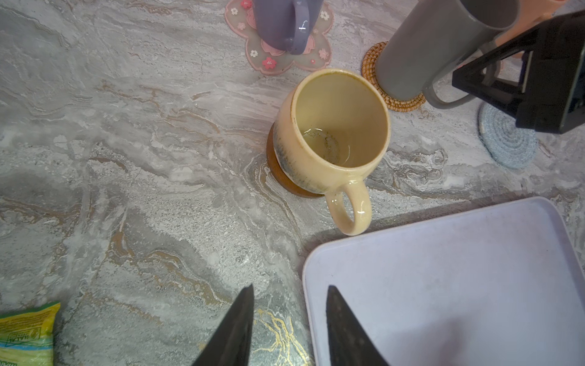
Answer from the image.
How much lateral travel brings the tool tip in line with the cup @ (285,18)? 5 mm left
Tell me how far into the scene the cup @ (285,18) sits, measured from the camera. Roughly 225 mm
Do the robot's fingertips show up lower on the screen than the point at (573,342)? No
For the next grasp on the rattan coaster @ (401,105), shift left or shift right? Right
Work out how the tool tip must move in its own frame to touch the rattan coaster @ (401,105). 158 mm right / 44 mm up / 242 mm forward
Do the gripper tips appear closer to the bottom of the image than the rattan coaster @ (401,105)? Yes
